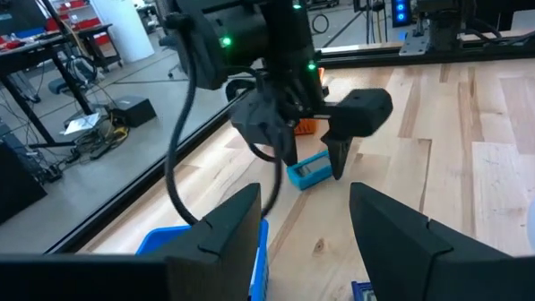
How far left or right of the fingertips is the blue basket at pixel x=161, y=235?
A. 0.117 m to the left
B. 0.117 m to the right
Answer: A
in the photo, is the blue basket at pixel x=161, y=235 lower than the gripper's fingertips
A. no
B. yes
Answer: B
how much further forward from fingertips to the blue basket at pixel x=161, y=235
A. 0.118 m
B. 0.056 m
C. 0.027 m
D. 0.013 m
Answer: A
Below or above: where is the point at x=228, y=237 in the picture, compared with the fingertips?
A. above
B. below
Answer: B
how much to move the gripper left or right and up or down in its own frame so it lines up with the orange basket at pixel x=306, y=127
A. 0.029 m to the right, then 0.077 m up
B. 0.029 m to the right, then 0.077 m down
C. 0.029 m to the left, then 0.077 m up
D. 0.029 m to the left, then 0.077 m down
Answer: B
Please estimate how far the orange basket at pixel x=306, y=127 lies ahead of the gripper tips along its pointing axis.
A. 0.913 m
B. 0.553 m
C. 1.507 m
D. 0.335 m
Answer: D
